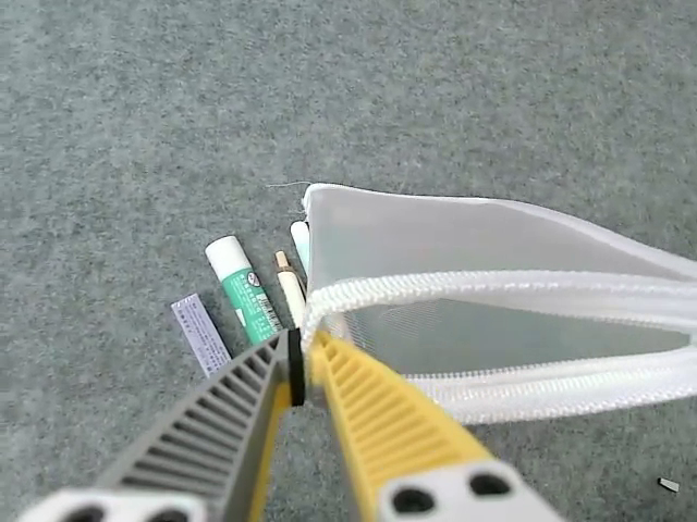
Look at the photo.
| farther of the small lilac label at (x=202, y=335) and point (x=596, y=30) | Point (x=596, y=30) |
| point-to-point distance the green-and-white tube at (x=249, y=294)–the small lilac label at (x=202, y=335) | 3cm |
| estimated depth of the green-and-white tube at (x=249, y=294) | 27cm |
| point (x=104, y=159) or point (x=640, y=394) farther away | Point (x=104, y=159) |
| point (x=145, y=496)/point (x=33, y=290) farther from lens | Point (x=33, y=290) |
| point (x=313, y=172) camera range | 32cm |
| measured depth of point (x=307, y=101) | 34cm |
